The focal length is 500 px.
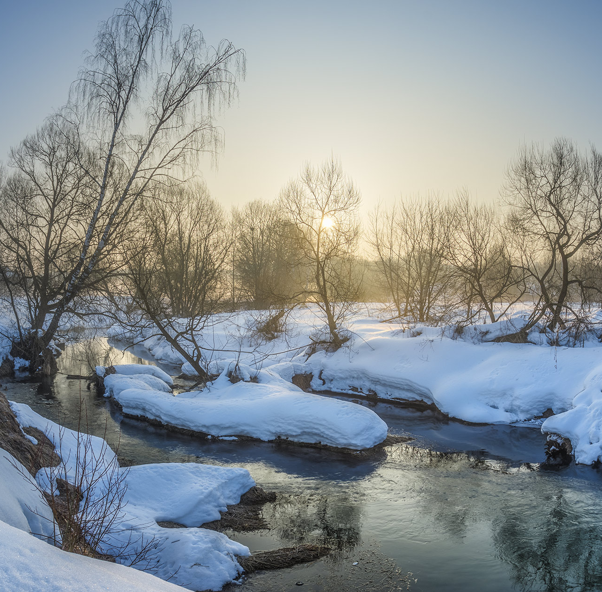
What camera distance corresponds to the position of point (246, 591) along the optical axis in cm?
633

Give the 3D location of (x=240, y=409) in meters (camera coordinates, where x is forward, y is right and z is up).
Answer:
(14.20, -1.74, -3.25)

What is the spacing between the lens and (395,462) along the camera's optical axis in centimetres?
1192

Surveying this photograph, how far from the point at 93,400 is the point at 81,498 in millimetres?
13784

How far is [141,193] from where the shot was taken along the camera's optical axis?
490 inches

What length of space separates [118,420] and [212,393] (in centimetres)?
299

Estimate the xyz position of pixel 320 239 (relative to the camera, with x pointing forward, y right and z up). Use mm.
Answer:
(21504, 851, 2426)

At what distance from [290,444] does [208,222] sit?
67.0 ft

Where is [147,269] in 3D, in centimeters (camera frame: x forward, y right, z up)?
(2126, -653, 112)

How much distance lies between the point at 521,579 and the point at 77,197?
2004 cm

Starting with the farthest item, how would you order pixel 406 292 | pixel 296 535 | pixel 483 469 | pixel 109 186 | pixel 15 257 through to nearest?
pixel 406 292
pixel 15 257
pixel 109 186
pixel 483 469
pixel 296 535

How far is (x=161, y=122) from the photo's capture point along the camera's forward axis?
12610 mm

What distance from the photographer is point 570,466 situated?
1168 cm

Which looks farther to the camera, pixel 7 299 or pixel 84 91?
pixel 7 299

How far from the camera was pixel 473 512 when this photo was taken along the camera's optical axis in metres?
8.99

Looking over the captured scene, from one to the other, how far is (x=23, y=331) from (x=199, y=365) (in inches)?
401

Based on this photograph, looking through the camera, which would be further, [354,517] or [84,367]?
[84,367]

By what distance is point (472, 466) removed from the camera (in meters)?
11.7

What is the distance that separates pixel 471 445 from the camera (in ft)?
44.1

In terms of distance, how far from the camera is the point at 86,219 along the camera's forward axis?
729 inches

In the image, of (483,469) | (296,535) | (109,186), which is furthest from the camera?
(109,186)

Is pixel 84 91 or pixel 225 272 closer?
pixel 84 91

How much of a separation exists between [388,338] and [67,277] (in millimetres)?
13016
